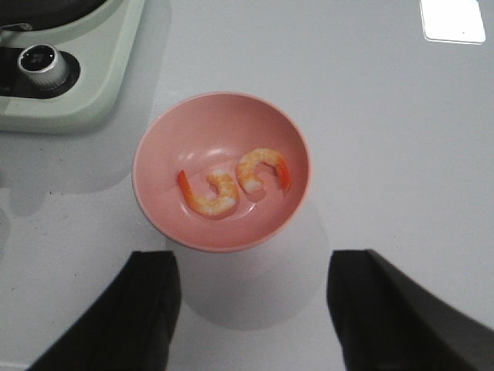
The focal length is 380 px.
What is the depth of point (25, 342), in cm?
28.7
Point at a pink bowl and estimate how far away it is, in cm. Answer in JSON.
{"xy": [206, 131], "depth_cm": 33.0}
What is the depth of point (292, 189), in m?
0.305
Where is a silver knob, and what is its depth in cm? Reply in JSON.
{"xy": [40, 61], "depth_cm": 30.1}
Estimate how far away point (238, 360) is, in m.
0.282
